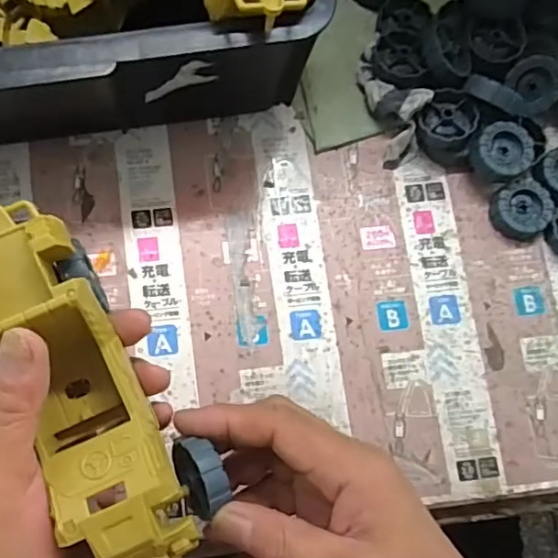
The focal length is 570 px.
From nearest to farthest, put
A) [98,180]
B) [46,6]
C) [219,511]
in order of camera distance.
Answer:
[219,511] → [46,6] → [98,180]

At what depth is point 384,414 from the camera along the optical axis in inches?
14.83

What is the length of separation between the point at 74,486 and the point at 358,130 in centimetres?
31.2

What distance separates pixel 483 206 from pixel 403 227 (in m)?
0.06

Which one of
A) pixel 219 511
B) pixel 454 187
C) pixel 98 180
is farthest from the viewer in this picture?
pixel 454 187

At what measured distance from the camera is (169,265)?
381 millimetres

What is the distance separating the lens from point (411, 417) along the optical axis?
0.38 metres

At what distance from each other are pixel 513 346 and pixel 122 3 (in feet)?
1.15

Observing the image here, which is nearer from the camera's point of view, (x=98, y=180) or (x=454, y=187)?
(x=98, y=180)

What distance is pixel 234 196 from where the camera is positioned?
15.88 inches

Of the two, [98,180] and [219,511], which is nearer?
[219,511]

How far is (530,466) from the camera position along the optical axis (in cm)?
37.9

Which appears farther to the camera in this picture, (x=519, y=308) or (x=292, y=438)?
(x=519, y=308)

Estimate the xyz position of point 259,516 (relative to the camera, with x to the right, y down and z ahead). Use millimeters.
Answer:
(-9, 106, 245)

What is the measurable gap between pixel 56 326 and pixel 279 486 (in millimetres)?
139

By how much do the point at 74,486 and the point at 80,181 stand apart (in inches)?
9.06

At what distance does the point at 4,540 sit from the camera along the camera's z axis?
0.21m

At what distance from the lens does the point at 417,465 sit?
370 mm

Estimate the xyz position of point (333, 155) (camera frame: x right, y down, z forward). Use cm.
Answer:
(3.6, -8.4, 42.2)

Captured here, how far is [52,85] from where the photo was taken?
29.9 centimetres

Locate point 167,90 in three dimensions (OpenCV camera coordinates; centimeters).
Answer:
(-7.0, -11.4, 36.2)

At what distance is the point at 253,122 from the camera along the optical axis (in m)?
0.42

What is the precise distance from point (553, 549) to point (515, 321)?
2.713 feet
